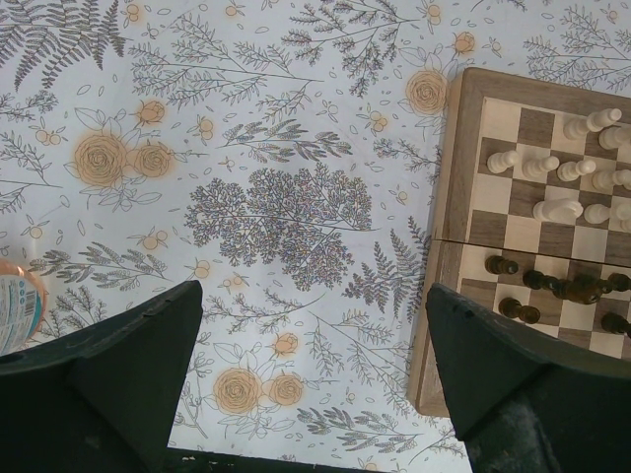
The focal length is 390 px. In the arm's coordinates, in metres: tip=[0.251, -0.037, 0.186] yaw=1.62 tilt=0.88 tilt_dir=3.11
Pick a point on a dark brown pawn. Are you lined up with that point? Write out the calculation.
Dark brown pawn: at (612, 322)
Spot straight below the gripper: (293, 264)
Offset right in the image ~ 0.270 m
Offset up in the image ~ -0.045 m
Image right, in the arm's axes = (cos(yaw), sin(yaw)) = (cos(1.62), sin(1.62)) = (-0.049, 0.999)
Image up, in the arm's axes = (-sin(yaw), cos(yaw)) = (-0.999, -0.049)
Move = offset right * image right + offset up * image up = 0.270 * (-0.049, 0.999) + (-0.045) * (-0.999, -0.049) = (0.032, 0.272) m
New position = tip + move = (0.251, -0.037) + (0.032, 0.272) = (0.283, 0.235) m
Length of the move = sqrt(0.032**2 + 0.272**2) = 0.274 m
Lined up (within 0.02 m)? 0.274 >= 0.02, so no
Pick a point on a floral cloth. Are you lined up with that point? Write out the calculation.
Floral cloth: at (244, 147)
Spot straight below the gripper: (293, 264)
Offset right in the image ~ -0.042 m
Offset up in the image ~ 0.097 m
Image right, in the arm's axes = (cos(yaw), sin(yaw)) = (cos(1.62), sin(1.62)) = (-0.049, 0.999)
Image up, in the arm's axes = (-sin(yaw), cos(yaw)) = (-0.999, -0.049)
Move = offset right * image right + offset up * image up = -0.042 * (-0.049, 0.999) + 0.097 * (-0.999, -0.049) = (-0.095, -0.047) m
New position = tip + move = (0.251, -0.037) + (-0.095, -0.047) = (0.156, -0.084) m
Length of the move = sqrt((-0.095)**2 + (-0.047)**2) = 0.106 m
Lined up (within 0.02 m)? 0.106 >= 0.02, so no
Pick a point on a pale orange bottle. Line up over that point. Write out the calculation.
Pale orange bottle: at (23, 293)
Spot straight below the gripper: (293, 264)
Offset right in the image ~ -0.196 m
Offset up in the image ~ -0.021 m
Image right, in the arm's axes = (cos(yaw), sin(yaw)) = (cos(1.62), sin(1.62)) = (-0.049, 0.999)
Image up, in the arm's axes = (-sin(yaw), cos(yaw)) = (-0.999, -0.049)
Move = offset right * image right + offset up * image up = -0.196 * (-0.049, 0.999) + (-0.021) * (-0.999, -0.049) = (0.031, -0.195) m
New position = tip + move = (0.251, -0.037) + (0.031, -0.195) = (0.282, -0.232) m
Length of the move = sqrt(0.031**2 + (-0.195)**2) = 0.197 m
Already lined up (within 0.02 m)? 0.197 >= 0.02, so no
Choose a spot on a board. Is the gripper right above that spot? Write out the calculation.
Board: at (483, 211)
Spot straight below the gripper: (293, 264)
Offset right in the image ~ 0.153 m
Offset up in the image ~ 0.047 m
Image right, in the arm's axes = (cos(yaw), sin(yaw)) = (cos(1.62), sin(1.62)) = (-0.049, 0.999)
Image up, in the arm's axes = (-sin(yaw), cos(yaw)) = (-0.999, -0.049)
Move = offset right * image right + offset up * image up = 0.153 * (-0.049, 0.999) + 0.047 * (-0.999, -0.049) = (-0.054, 0.151) m
New position = tip + move = (0.251, -0.037) + (-0.054, 0.151) = (0.197, 0.114) m
Length of the move = sqrt((-0.054)**2 + 0.151**2) = 0.160 m
Lined up (within 0.02 m)? 0.160 >= 0.02, so no
